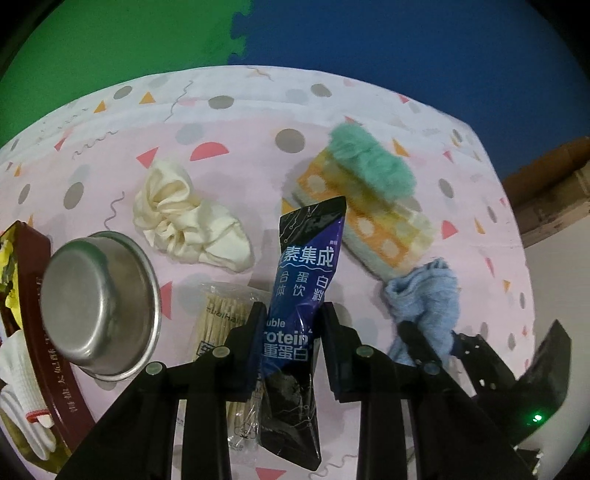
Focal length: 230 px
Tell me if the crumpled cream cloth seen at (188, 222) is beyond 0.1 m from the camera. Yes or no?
Yes

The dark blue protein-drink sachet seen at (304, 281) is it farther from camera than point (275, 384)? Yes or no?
Yes

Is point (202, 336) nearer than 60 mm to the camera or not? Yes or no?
No

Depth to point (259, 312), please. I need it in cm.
Roughly 10.5 cm.

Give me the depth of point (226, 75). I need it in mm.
Close to 237 mm.

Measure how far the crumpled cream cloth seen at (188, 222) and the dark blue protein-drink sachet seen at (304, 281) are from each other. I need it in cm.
roughly 7.5 cm

